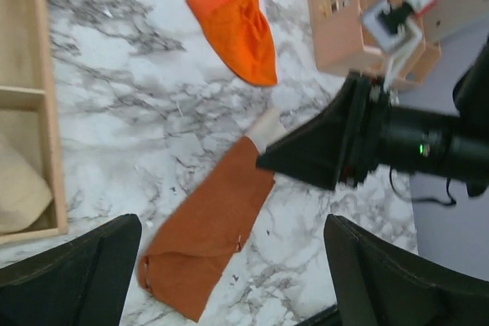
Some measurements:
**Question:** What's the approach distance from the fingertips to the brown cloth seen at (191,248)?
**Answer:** 0.092 metres

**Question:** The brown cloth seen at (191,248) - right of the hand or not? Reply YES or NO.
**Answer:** NO

